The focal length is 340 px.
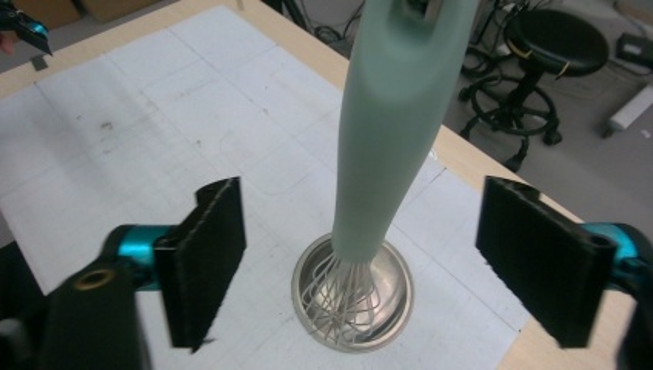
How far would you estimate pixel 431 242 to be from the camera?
1.458 ft

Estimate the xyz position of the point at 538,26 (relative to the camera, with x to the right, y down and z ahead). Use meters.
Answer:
(0.691, -0.512, 1.082)

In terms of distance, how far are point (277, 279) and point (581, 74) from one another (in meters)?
1.12

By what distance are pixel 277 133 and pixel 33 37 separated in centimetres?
31.5

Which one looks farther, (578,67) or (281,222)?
(578,67)

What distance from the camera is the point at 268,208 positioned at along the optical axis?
1.520 ft

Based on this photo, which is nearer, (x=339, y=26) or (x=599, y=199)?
(x=599, y=199)

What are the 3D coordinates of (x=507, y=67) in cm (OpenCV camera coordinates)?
(89.8, -58.0, 164.8)

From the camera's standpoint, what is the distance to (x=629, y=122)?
1.38m

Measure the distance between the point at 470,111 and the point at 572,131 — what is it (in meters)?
0.44

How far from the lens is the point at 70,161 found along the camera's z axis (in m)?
0.49

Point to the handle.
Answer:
(393, 114)

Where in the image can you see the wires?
(339, 296)

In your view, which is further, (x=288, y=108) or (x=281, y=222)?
(x=288, y=108)

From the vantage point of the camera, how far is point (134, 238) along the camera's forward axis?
72 mm

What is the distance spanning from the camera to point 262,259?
42.4 centimetres

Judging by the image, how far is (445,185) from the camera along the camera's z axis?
1.616 feet

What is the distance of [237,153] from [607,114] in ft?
5.77

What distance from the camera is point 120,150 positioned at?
0.51 meters
